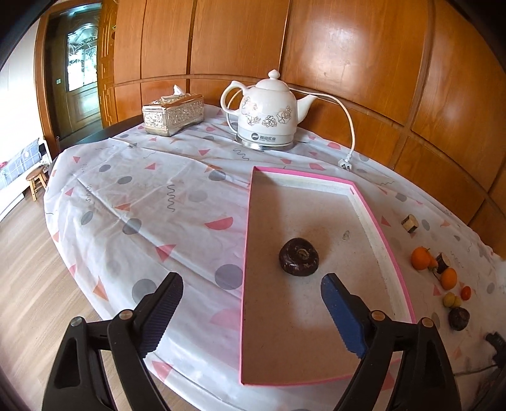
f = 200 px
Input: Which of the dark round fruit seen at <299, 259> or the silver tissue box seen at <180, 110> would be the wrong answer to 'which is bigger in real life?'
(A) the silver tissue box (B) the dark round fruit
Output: (B)
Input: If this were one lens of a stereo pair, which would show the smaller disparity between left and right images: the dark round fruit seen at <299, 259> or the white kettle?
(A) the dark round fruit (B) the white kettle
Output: (B)
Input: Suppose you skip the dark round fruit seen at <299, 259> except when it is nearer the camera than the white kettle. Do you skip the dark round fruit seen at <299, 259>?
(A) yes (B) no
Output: (B)
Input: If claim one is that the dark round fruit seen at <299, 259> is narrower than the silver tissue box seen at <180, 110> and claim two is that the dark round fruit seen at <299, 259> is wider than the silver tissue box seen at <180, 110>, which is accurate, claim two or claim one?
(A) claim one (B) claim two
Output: (A)
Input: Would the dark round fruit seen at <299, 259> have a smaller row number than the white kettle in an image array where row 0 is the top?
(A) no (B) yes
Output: (A)
